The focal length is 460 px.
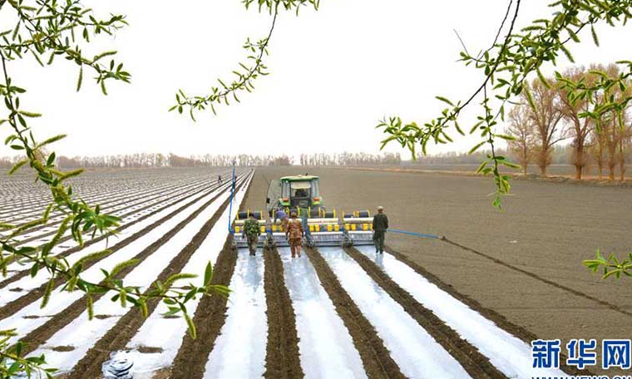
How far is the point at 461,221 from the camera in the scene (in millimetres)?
26082

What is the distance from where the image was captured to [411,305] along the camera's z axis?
11.4 metres

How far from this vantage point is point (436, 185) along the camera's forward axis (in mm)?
56763

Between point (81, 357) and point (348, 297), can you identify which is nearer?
point (81, 357)

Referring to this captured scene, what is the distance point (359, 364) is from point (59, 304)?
7.93m

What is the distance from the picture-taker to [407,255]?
17.3 meters

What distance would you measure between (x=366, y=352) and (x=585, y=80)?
7363 mm

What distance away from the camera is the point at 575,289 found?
12658 millimetres

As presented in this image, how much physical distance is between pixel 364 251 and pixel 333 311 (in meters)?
7.06

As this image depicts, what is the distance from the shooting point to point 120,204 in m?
40.1

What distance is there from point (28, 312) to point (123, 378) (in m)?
5.18

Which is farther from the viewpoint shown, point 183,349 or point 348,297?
point 348,297

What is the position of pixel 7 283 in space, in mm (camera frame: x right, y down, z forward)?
(-9167, 2803, 13387)

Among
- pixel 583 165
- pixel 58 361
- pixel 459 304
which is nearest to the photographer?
pixel 58 361

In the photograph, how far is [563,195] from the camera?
132ft

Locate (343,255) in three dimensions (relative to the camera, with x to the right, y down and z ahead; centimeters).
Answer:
(99, 245, 1711)

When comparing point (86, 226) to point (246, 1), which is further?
point (246, 1)

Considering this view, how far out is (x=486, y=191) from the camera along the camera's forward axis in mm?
47499

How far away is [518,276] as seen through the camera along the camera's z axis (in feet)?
46.4

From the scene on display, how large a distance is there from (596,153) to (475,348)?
2166 inches

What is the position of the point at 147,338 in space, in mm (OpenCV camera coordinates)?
(-3433, 3044, 9282)

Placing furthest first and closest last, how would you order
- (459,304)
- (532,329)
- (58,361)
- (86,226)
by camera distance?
(459,304) > (532,329) > (58,361) > (86,226)

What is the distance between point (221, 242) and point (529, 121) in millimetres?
55117
